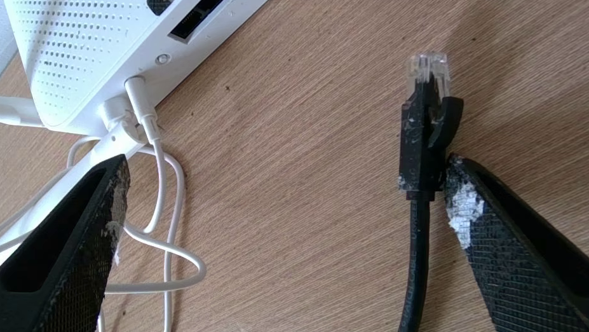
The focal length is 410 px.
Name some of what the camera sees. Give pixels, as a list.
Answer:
- ethernet cable [419,145]

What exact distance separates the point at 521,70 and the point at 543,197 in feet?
0.120

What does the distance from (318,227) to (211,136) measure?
62 millimetres

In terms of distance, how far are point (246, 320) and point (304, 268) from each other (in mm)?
36

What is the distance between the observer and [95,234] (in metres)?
0.085

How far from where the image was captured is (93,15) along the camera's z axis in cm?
16.5

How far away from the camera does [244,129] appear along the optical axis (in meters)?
0.171

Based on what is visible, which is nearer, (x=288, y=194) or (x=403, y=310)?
(x=403, y=310)

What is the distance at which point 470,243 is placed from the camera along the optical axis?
10.5 cm

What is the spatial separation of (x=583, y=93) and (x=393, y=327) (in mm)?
87

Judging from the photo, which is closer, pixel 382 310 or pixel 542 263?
pixel 542 263

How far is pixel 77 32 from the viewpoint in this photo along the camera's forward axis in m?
0.169

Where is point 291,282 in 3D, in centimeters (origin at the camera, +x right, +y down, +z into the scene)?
(-0.2, 4.5, 15.7)

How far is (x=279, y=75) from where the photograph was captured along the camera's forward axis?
164 millimetres

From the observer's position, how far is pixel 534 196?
0.408 feet

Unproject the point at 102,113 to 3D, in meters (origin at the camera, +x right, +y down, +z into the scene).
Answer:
(-0.084, -0.023, 0.173)

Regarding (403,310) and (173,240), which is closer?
(403,310)

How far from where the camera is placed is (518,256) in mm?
85
